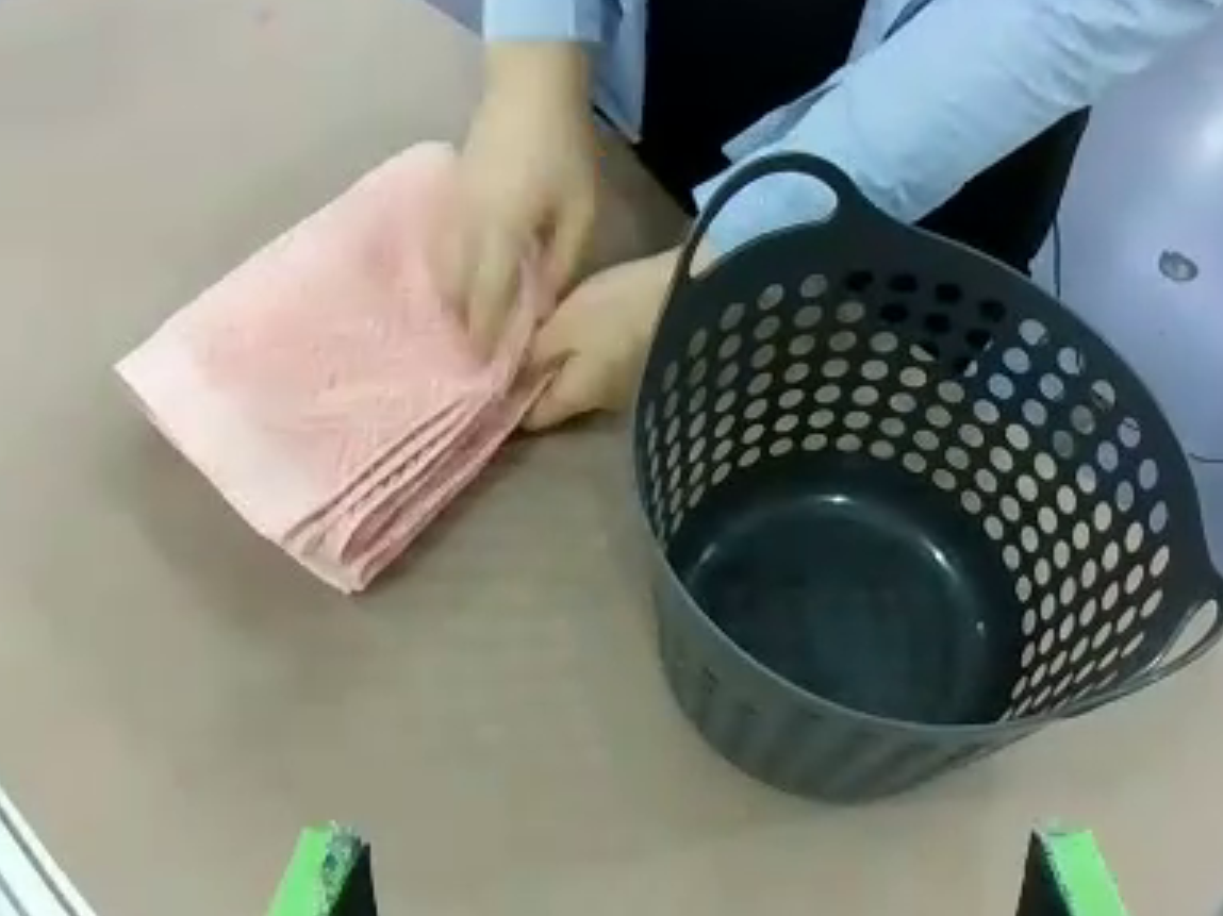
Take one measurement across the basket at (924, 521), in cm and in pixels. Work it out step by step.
Real size ≈ 25.6 cm
Edge pixels: (654, 549), (1113, 355)
Size in pixels = √((1113 - 654)² + (549 - 355)²) = 498 px
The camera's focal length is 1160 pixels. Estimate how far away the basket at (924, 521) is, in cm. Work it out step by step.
Depth = focal length · real size / size in pixels = 1160 · 25.6 / 498 = 59.6 cm
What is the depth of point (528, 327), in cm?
65.3
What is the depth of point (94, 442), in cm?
66.1
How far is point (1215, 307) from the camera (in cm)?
193.6
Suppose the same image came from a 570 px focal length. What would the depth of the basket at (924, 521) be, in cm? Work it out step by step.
Depth = focal length · real size / size in pixels = 570 · 25.6 / 498 = 29.3 cm
